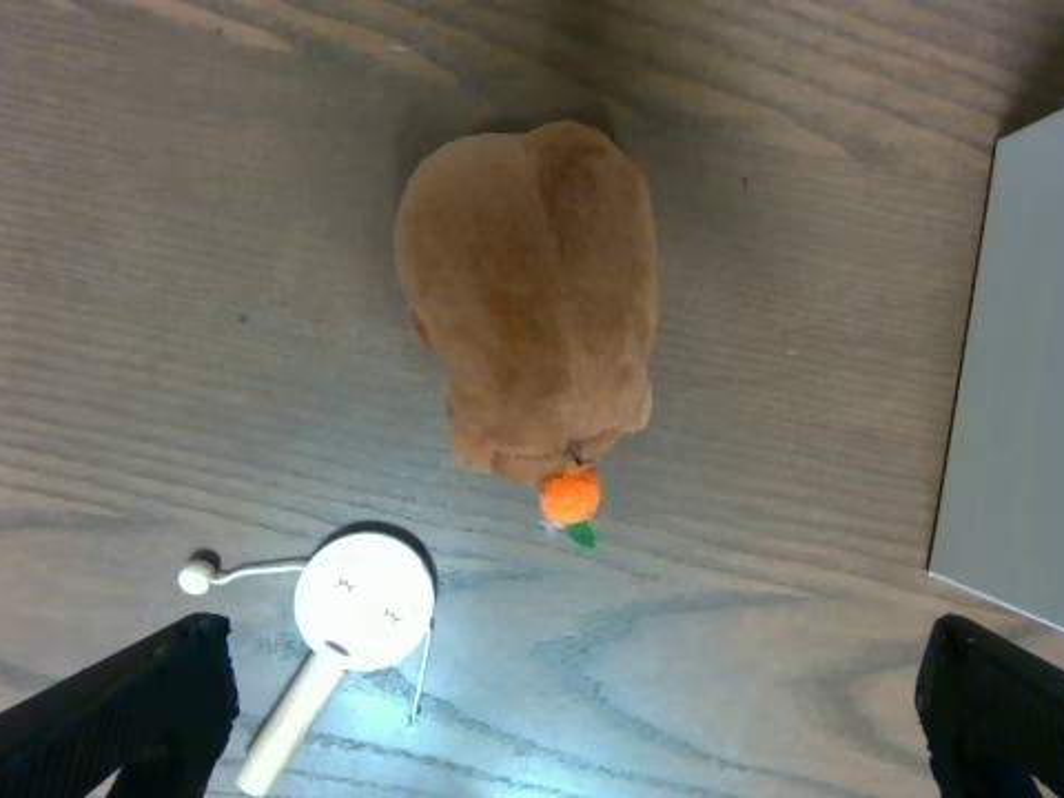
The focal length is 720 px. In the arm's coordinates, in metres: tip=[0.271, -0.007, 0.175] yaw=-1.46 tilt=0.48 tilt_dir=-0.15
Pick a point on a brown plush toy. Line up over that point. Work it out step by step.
Brown plush toy: at (524, 209)
Where the gripper would land: (499, 491)
Error right in the picture ≈ 0.002 m
Error up in the picture ≈ 0.087 m
Picture right, in the arm's axes = (cos(yaw), sin(yaw)) = (cos(-1.46), sin(-1.46)) = (0.111, -0.994)
Picture up, in the arm's axes = (-sin(yaw), cos(yaw)) = (0.994, 0.111)
Move = error right × picture right + error up × picture up = 0.002 × (0.111, -0.994) + 0.087 × (0.994, 0.111) = (0.087, 0.008) m
New position = tip + move = (0.271, -0.007) + (0.087, 0.008) = (0.358, 0.001) m
Distance to move = √(0.087² + 0.008²) = 0.087 m
Lined up to begin with (within 0.02 m)? 0.087 ≥ 0.02, so no
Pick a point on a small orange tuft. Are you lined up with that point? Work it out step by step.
Small orange tuft: at (573, 486)
Where the gripper would land: (499, 491)
Error right in the picture ≈ 0.021 m
Error up in the picture ≈ 0.008 m
Picture right, in the arm's axes = (cos(yaw), sin(yaw)) = (cos(-1.46), sin(-1.46)) = (0.111, -0.994)
Picture up, in the arm's axes = (-sin(yaw), cos(yaw)) = (0.994, 0.111)
Move = error right × picture right + error up × picture up = 0.021 × (0.111, -0.994) + 0.008 × (0.994, 0.111) = (0.010, -0.020) m
New position = tip + move = (0.271, -0.007) + (0.010, -0.020) = (0.281, -0.027) m
Distance to move = √(0.010² + (-0.020)²) = 0.022 m
Lined up (within 0.02 m)? 0.022 ≥ 0.02, so no
